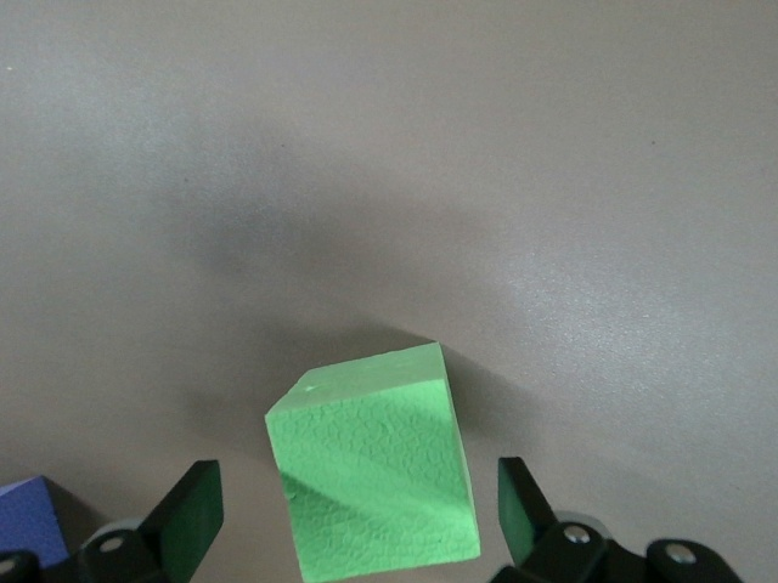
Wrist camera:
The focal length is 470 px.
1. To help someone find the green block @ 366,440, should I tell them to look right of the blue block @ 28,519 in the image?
yes
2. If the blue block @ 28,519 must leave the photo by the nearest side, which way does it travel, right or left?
left
